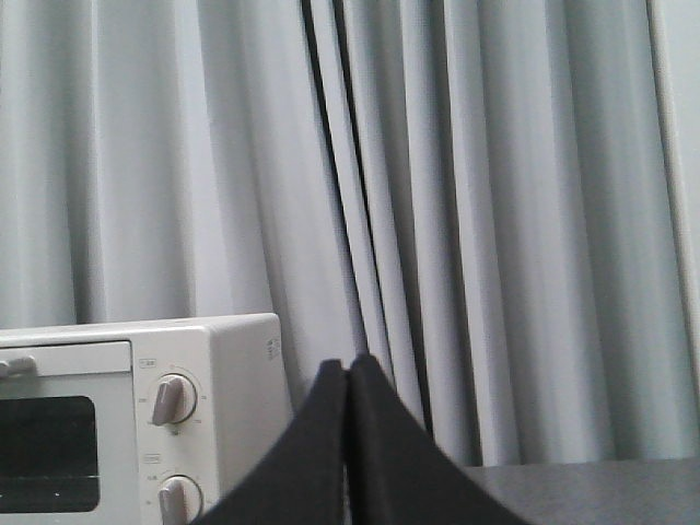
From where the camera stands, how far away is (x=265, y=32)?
2.505 feet

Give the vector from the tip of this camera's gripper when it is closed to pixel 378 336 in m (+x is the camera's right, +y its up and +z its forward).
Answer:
(0.032, -0.082, 0.598)

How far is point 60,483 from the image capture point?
0.432m

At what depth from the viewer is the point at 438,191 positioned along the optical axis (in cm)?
71.7

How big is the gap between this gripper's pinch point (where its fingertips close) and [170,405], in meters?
0.329

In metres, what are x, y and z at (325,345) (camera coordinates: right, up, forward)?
(-0.039, -0.128, 0.729)

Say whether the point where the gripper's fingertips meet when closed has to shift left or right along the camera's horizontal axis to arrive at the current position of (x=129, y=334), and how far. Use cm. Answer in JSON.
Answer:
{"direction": "left", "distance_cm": 18.0}

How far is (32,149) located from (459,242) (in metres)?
0.614

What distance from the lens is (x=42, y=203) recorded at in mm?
764

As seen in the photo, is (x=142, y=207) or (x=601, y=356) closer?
(x=601, y=356)

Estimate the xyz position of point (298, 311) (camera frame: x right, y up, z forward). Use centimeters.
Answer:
(-7.8, -8.3, 73.9)

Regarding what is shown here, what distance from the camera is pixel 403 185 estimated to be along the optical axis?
0.742m

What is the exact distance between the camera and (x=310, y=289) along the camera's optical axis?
0.740 metres

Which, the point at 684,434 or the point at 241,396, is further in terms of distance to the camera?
the point at 684,434

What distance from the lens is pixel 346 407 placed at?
0.090 m

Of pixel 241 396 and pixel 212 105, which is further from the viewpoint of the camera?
pixel 212 105

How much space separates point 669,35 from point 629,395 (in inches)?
17.68

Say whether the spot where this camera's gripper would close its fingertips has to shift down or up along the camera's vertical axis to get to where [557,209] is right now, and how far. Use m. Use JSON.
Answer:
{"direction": "up", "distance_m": 0.086}

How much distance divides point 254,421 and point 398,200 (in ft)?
1.217

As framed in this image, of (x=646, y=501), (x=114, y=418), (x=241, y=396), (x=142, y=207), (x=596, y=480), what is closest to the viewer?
(x=114, y=418)

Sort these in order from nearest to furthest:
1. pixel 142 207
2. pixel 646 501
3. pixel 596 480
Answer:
1. pixel 646 501
2. pixel 596 480
3. pixel 142 207

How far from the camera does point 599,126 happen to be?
713 mm

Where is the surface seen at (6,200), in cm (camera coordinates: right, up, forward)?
(-50.1, 7.3, 77.8)

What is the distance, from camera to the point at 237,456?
1.463 feet

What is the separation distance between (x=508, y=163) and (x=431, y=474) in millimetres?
698

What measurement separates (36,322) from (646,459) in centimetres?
82.5

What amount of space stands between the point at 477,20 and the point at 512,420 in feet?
1.731
